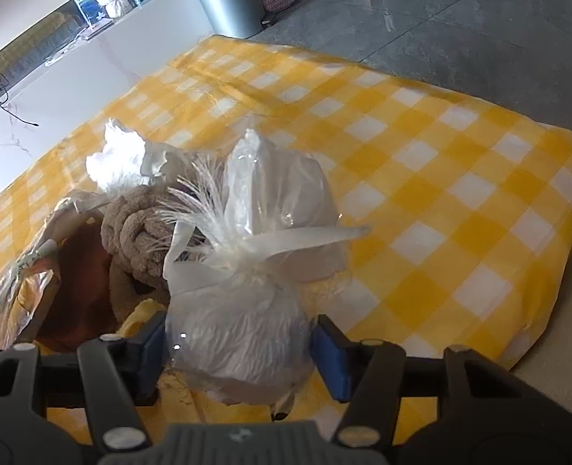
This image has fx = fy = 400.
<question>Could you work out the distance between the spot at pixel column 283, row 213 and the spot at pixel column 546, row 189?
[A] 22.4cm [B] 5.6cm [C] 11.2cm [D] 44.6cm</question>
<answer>A</answer>
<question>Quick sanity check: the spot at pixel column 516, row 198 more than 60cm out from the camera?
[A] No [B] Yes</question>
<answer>A</answer>
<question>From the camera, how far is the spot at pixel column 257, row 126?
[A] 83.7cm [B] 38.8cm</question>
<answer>B</answer>
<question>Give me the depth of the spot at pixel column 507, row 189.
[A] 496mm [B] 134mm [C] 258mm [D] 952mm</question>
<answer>C</answer>
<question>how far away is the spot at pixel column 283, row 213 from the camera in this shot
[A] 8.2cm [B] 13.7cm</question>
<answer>B</answer>
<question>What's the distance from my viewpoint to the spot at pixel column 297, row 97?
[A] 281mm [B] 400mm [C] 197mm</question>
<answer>B</answer>
